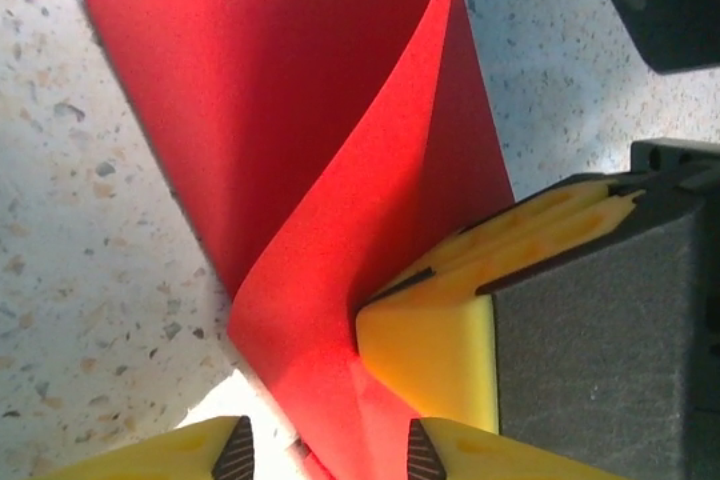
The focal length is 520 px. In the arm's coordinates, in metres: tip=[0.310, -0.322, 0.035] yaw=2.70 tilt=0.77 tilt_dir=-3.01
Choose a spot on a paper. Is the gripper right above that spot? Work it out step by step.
Paper: pixel (296, 132)
Where the gripper would land: (260, 403)
Gap right in the image ≈ 0.008 m
Gap up in the image ≈ 0.057 m
Image right, in the arm's axes = (cos(yaw), sin(yaw)) = (cos(2.70), sin(2.70)) = (-0.904, 0.427)
Image up, in the arm's axes = (-sin(yaw), cos(yaw)) = (-0.427, -0.904)
Move = gap right × image right + gap up × image up = 0.008 × (-0.904, 0.427) + 0.057 × (-0.427, -0.904) = (-0.032, -0.048) m
Goal = tip + move = (0.310, -0.322) + (-0.032, -0.048) = (0.278, -0.370) m
Distance to move = √((-0.032)² + (-0.048)²) = 0.058 m
Lined up (within 0.02 m)? 0.058 ≥ 0.02, so no
